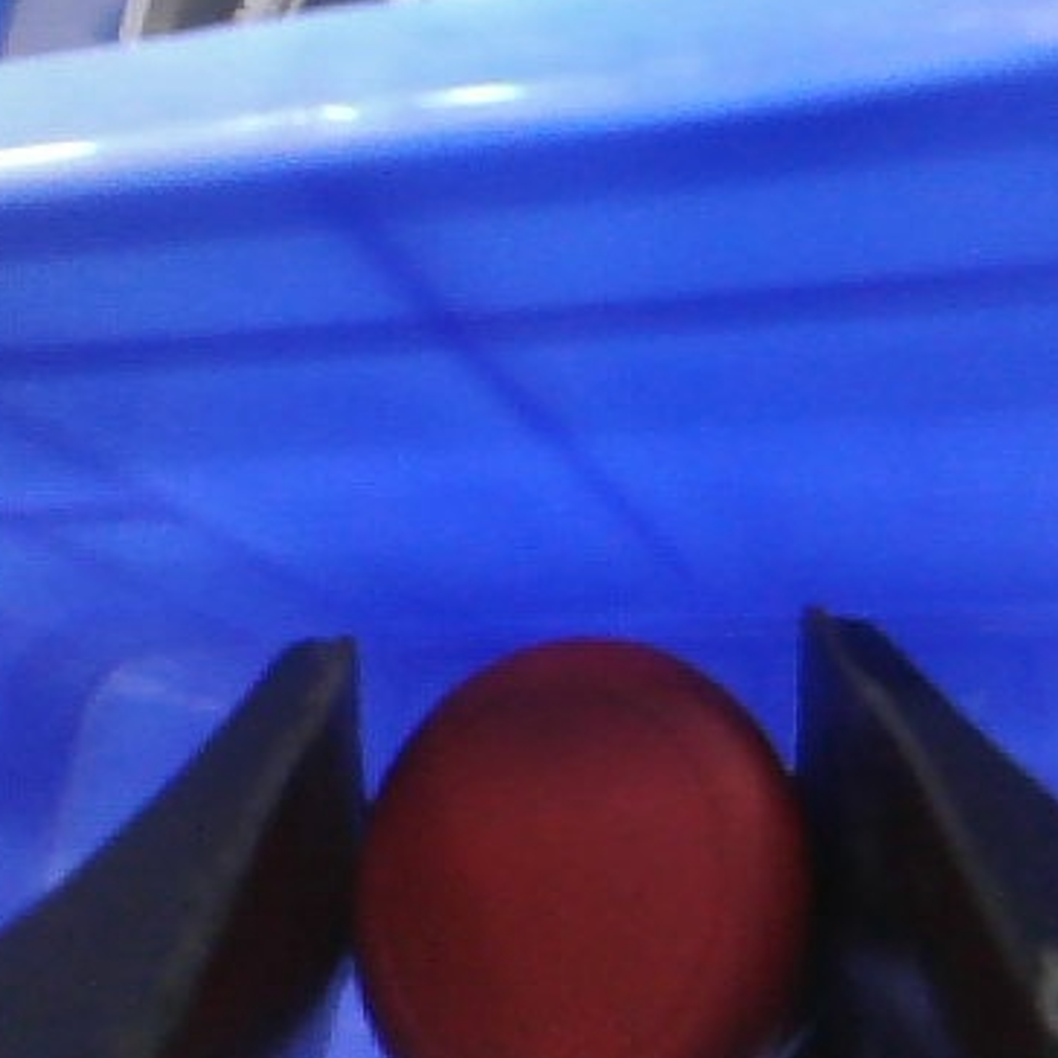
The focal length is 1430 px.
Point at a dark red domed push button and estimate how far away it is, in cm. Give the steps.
Position in the image: (582, 902)
Opposite edges: (364, 858), (806, 858)
Size in the image = 806 - 364 = 442 px
Real size: about 3.2 cm
Distance = focal length * real size / size in the image = 1430 * 3.2 / 442 = 10.4 cm
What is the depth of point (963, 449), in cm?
16.7
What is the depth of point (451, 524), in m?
0.203
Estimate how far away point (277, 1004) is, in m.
0.086
